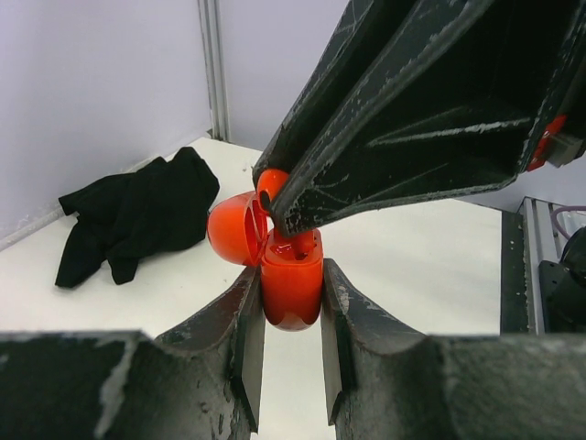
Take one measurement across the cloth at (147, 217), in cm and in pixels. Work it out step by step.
Physical span ~ 24.0 cm
Endpoints: (64, 248), (217, 192)
Span in pixels = sqrt((217 - 64)**2 + (248 - 192)**2) = 163 px
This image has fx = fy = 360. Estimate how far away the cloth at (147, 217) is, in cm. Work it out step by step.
Depth = focal length * physical span / span in pixels = 360 * 24.0 / 163 = 53.0 cm
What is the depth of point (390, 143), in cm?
10.2
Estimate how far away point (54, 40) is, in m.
0.53
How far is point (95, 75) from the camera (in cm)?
60.9
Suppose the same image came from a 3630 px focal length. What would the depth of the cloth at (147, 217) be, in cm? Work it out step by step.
Depth = focal length * physical span / span in pixels = 3630 * 24.0 / 163 = 534.5 cm
